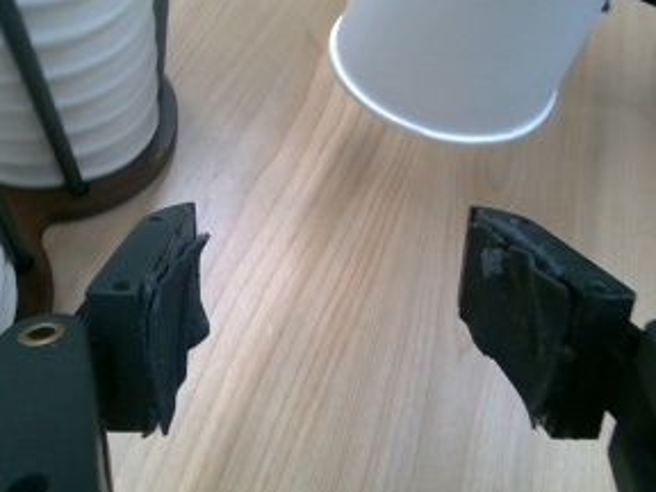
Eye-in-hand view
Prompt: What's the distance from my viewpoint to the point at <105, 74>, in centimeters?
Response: Roughly 15.9 cm.

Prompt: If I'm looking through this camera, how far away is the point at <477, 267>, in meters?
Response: About 0.104 m.

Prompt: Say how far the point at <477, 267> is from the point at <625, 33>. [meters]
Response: 0.369 m or so.

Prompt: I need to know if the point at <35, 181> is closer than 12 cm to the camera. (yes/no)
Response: no

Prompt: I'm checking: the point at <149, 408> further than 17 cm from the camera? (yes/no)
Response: no

